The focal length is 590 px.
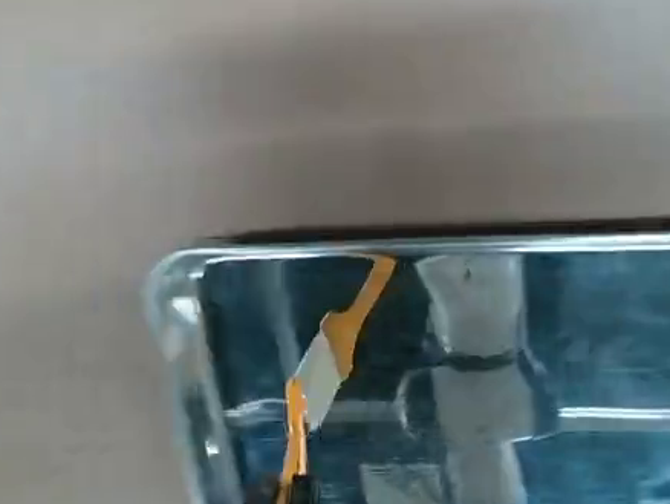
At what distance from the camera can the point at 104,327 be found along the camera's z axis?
0.29 meters

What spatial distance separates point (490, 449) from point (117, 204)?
0.653ft

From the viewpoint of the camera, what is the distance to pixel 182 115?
244 mm

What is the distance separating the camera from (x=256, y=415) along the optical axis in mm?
280

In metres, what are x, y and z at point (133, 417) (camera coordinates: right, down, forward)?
(-0.106, 0.087, 0.304)

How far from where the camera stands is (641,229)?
21.5 cm

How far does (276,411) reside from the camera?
0.28m

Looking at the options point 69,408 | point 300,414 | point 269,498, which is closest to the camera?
point 269,498

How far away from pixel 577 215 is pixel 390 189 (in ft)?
0.23

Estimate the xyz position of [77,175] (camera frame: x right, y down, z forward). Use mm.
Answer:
(-116, -34, 265)

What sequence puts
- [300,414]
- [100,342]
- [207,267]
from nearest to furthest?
[300,414] < [207,267] < [100,342]

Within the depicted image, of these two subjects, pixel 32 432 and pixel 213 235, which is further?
pixel 32 432

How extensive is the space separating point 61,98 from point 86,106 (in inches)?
0.47

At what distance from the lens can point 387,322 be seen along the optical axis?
0.25 metres

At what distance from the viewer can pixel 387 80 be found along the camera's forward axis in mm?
221

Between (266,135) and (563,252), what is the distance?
0.12 metres

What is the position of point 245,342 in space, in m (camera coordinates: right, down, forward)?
(-0.041, 0.041, 0.268)

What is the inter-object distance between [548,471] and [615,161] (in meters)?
0.14

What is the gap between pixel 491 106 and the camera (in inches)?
8.46

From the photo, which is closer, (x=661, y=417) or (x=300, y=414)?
(x=300, y=414)

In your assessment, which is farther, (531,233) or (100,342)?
(100,342)

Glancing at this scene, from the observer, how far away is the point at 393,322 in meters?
0.25

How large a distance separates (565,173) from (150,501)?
27.3cm
